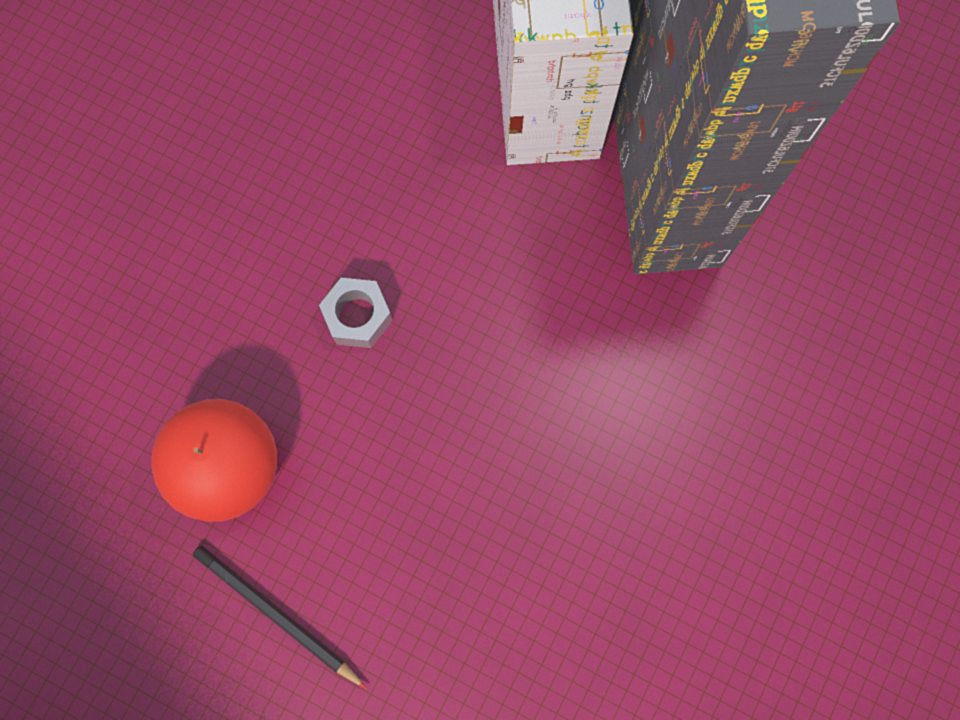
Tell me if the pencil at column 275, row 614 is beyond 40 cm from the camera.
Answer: Yes.
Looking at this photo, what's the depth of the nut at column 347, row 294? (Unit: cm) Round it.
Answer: Approx. 67 cm.
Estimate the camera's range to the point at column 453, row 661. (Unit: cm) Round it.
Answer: Approx. 63 cm.
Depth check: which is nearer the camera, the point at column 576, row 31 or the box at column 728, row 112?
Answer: The box at column 728, row 112.
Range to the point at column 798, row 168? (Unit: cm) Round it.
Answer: Approx. 70 cm.
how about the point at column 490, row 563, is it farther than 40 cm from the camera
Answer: Yes.
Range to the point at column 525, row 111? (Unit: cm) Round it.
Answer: Approx. 63 cm.
